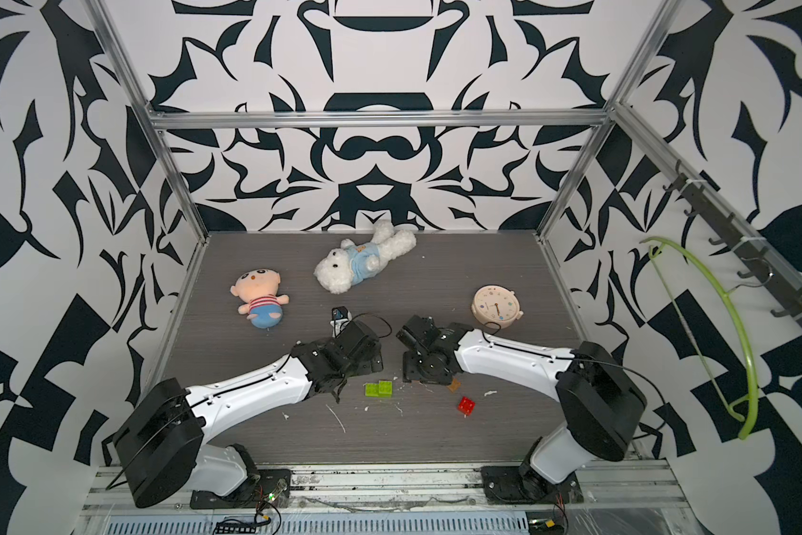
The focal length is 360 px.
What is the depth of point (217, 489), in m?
0.596
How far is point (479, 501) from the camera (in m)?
0.737
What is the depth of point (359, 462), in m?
0.789
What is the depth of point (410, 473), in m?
0.776
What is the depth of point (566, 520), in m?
0.711
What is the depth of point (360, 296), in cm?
106.4
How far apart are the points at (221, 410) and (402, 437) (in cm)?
50.2
